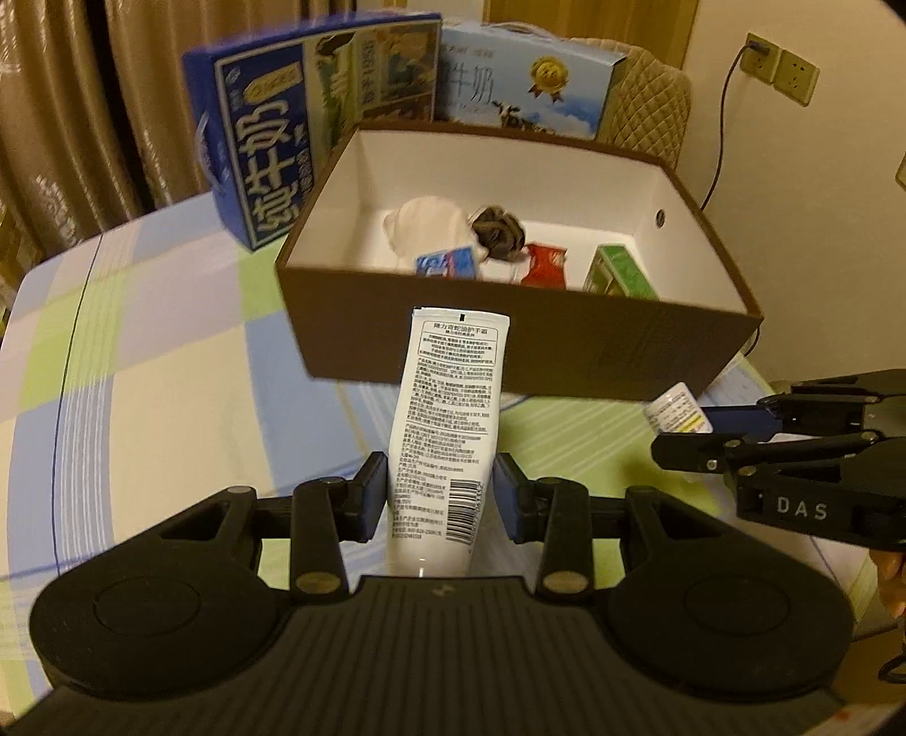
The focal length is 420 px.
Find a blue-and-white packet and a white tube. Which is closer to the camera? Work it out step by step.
Blue-and-white packet: at (447, 262), depth ≈ 34.2 cm
White tube: at (447, 429), depth ≈ 15.9 cm
Comparison: 15.9 < 34.2
Closer: white tube
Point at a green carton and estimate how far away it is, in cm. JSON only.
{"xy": [620, 275], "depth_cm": 34.5}
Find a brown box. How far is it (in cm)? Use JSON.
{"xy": [526, 334], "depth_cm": 27.2}
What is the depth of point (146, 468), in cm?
26.6
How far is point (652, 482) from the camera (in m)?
0.290
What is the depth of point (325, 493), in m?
0.095
